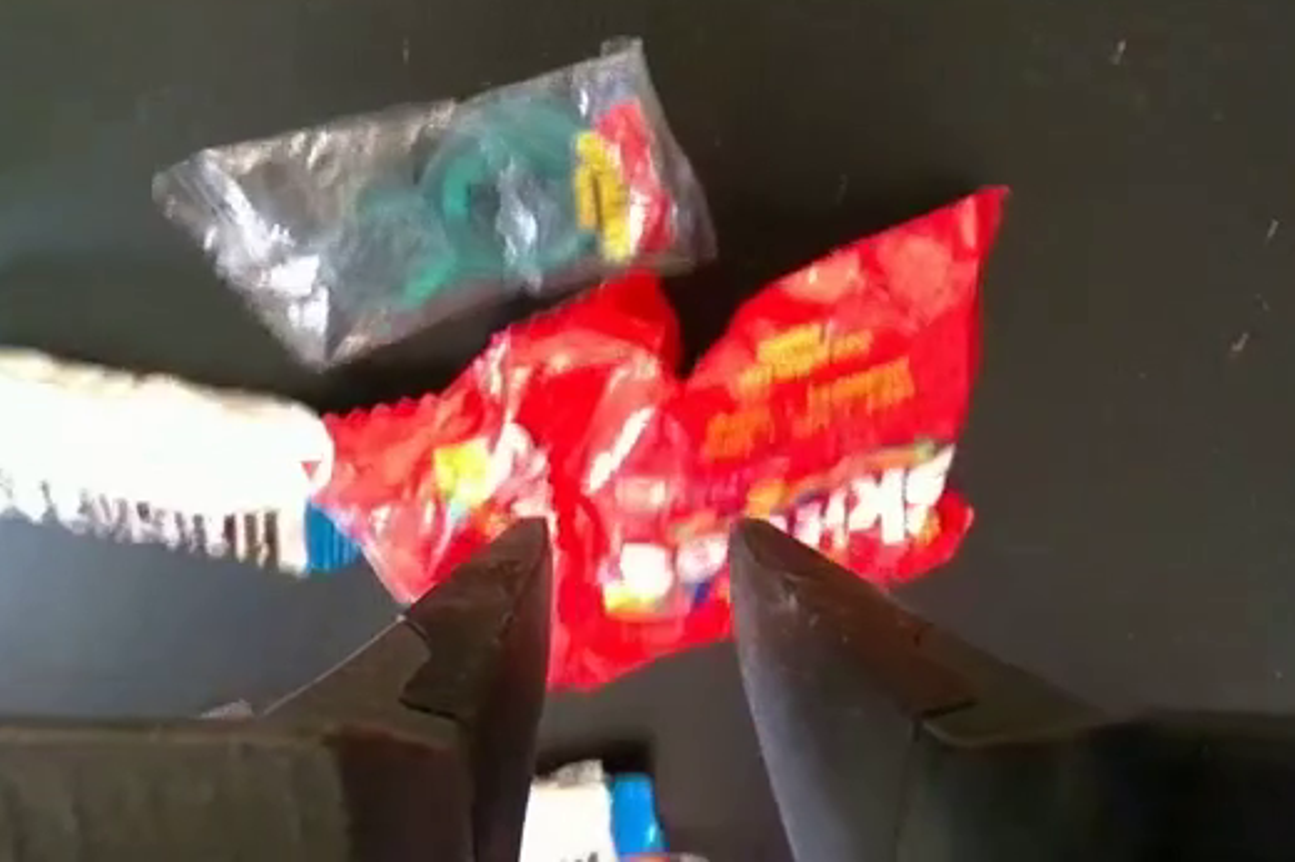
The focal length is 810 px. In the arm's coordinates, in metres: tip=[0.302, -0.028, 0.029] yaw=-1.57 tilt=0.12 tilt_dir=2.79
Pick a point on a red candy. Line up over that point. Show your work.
Red candy: pixel (730, 477)
Spot straight below the gripper: (646, 505)
Offset right in the image ≈ 0.012 m
Offset up in the image ≈ 0.005 m
Image right, in the arm's axes = (cos(yaw), sin(yaw)) = (cos(-1.57), sin(-1.57)) = (0.001, -1.000)
Image up, in the arm's axes = (-sin(yaw), cos(yaw)) = (1.000, 0.001)
Move = offset right * image right + offset up * image up = 0.012 * (0.001, -1.000) + 0.005 * (1.000, 0.001) = (0.005, -0.012) m
New position = tip + move = (0.302, -0.028) + (0.005, -0.012) = (0.307, -0.040) m
Length of the move = sqrt(0.005^2 + (-0.012)^2) = 0.013 m
Lined up already (within 0.02 m)? 0.013 < 0.02, so yes
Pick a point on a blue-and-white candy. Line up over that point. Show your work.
Blue-and-white candy: pixel (85, 452)
Spot straight below the gripper: (646, 505)
Offset right in the image ≈ -0.098 m
Offset up in the image ≈ -0.002 m
Image right, in the arm's axes = (cos(yaw), sin(yaw)) = (cos(-1.57), sin(-1.57)) = (0.001, -1.000)
Image up, in the arm's axes = (-sin(yaw), cos(yaw)) = (1.000, 0.001)
Move = offset right * image right + offset up * image up = -0.098 * (0.001, -1.000) + (-0.002) * (1.000, 0.001) = (-0.002, 0.098) m
New position = tip + move = (0.302, -0.028) + (-0.002, 0.098) = (0.300, 0.070) m
Length of the move = sqrt((-0.002)^2 + 0.098^2) = 0.098 m
Lined up already (within 0.02 m)? 0.098 >= 0.02, so no
